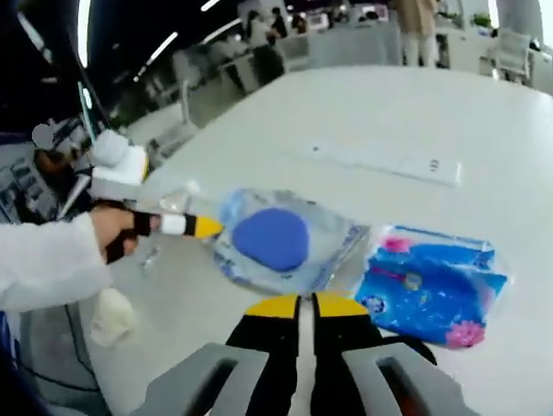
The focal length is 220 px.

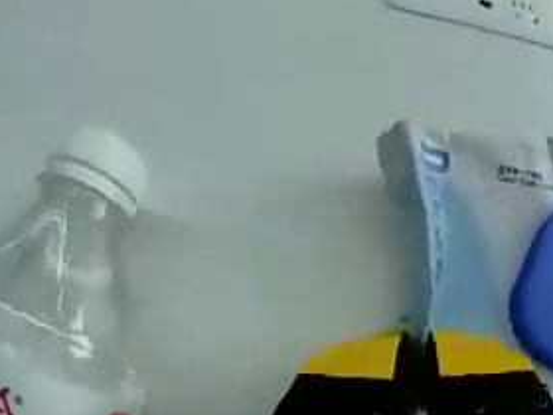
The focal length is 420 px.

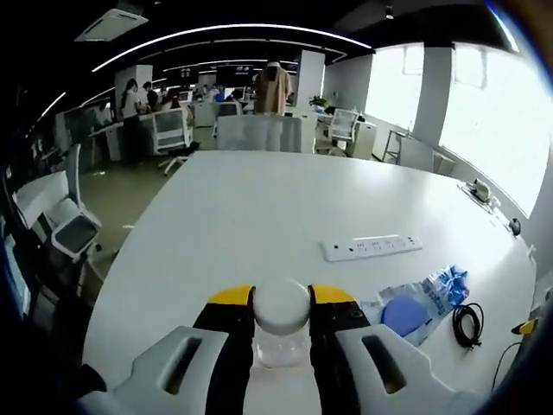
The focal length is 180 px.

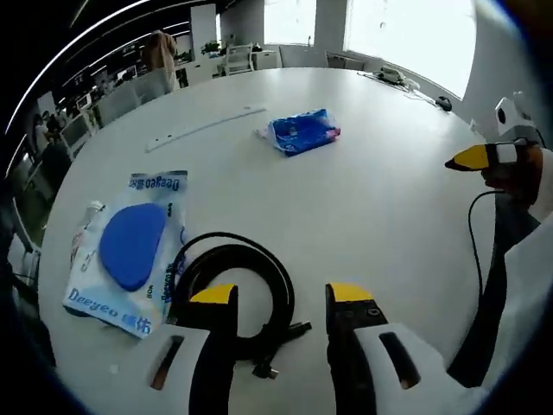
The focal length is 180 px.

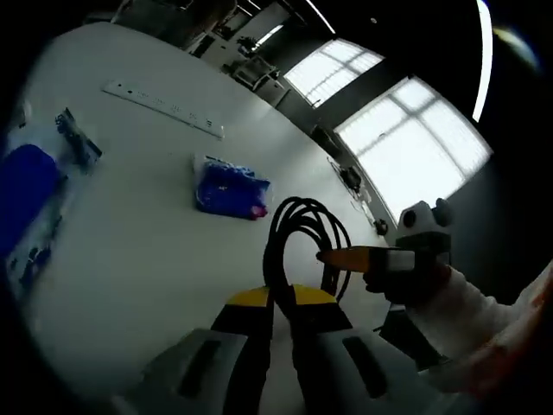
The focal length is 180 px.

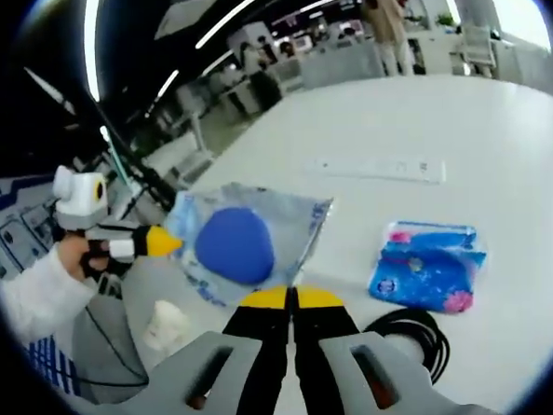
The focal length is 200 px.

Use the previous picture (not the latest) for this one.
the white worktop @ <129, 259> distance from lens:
12 centimetres
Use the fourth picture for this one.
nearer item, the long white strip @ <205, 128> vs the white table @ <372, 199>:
the white table
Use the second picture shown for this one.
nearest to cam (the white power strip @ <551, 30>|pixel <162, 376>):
pixel <162, 376>
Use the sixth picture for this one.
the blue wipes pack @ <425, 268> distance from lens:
17 centimetres
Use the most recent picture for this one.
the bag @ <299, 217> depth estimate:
17 centimetres
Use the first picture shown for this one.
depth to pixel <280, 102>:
61 centimetres
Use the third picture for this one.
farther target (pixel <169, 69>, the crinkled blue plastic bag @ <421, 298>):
pixel <169, 69>
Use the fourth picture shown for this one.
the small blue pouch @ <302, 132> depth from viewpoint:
30 centimetres
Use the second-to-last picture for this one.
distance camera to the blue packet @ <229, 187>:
28 centimetres
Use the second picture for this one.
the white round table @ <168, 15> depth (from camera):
20 centimetres
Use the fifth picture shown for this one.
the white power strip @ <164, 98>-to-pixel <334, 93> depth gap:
237 centimetres
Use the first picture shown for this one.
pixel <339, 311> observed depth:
9 centimetres
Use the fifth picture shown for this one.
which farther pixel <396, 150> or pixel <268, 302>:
pixel <396, 150>
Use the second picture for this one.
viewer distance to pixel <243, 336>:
13 centimetres
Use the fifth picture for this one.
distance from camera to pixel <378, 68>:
215 centimetres
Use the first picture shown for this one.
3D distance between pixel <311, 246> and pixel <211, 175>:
29 centimetres
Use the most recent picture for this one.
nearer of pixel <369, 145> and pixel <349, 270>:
pixel <349, 270>
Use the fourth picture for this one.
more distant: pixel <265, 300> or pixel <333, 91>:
pixel <333, 91>
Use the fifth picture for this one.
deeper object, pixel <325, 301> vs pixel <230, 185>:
pixel <230, 185>
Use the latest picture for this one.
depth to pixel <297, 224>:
17 centimetres
